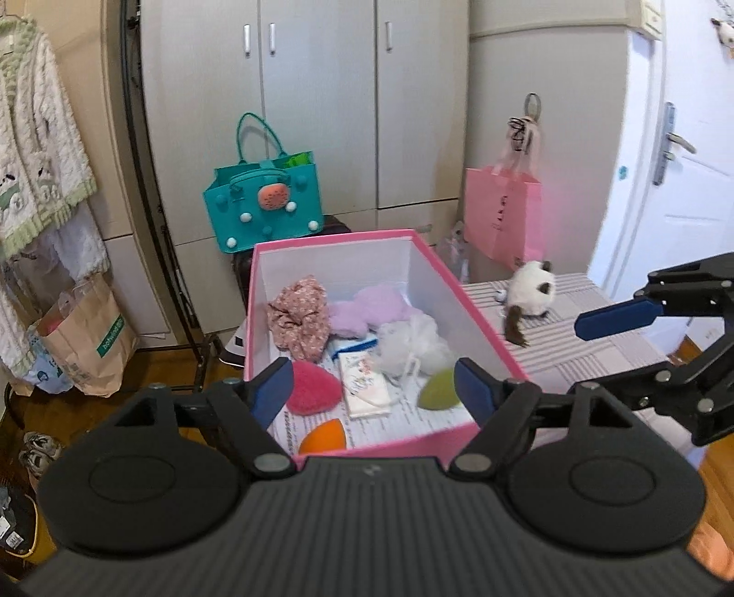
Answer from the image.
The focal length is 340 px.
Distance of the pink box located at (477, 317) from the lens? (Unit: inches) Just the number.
11.9
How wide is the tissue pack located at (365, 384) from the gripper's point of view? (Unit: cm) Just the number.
4.4
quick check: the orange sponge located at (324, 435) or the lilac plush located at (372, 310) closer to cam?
orange sponge
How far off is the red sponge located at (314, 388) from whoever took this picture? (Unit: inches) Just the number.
12.5
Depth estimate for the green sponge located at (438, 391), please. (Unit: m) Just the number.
0.326
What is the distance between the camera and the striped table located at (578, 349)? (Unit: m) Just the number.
0.404
